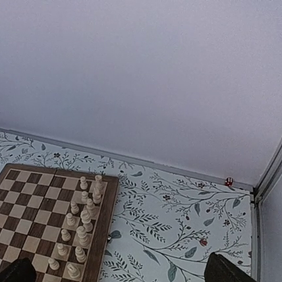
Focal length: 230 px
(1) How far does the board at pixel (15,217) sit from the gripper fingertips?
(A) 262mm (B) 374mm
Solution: B
